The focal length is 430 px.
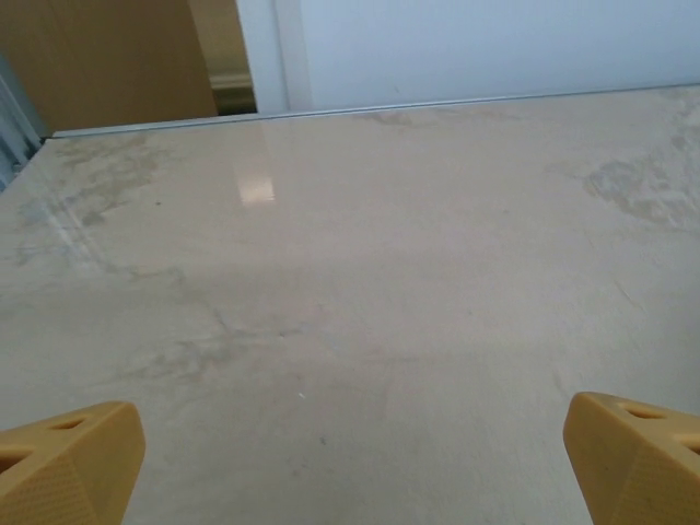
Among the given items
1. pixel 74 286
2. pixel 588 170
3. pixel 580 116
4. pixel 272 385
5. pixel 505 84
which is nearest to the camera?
pixel 272 385

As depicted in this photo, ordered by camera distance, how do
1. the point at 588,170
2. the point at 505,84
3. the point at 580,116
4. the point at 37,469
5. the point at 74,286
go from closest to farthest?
the point at 37,469 → the point at 74,286 → the point at 588,170 → the point at 580,116 → the point at 505,84

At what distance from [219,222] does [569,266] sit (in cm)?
22.6

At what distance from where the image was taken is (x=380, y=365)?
211mm

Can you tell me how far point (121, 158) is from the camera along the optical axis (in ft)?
1.20

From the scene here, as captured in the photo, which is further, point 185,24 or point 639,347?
point 185,24

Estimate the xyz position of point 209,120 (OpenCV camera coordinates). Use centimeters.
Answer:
(-13.1, -13.6, 40.9)

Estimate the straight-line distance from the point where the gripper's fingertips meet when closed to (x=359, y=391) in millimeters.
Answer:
112

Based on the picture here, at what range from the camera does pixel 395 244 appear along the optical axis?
0.895 ft

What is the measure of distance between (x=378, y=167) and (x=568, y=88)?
251 mm

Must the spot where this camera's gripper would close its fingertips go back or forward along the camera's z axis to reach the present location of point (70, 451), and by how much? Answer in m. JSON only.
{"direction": "back", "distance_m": 0.021}

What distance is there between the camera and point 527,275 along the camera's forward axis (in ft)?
0.81

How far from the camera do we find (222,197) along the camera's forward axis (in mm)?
318

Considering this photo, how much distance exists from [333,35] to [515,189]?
0.24m

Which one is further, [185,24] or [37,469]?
[185,24]

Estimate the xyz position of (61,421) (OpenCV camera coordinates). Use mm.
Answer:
(-54, 30, 81)

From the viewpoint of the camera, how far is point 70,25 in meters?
0.42

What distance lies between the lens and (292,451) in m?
0.18

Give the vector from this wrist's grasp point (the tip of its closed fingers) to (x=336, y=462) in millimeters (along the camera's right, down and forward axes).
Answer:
(-6, 49, 85)

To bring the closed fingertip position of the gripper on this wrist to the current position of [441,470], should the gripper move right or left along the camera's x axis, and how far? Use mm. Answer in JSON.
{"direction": "right", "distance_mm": 37}

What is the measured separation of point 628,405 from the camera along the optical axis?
0.08m

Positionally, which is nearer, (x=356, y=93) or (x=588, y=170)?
(x=588, y=170)

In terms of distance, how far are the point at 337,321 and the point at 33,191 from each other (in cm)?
27.8

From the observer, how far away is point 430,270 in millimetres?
255

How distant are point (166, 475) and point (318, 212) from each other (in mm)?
182

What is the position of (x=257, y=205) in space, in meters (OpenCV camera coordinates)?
(-0.064, -0.041, 0.309)

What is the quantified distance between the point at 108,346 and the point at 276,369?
93mm
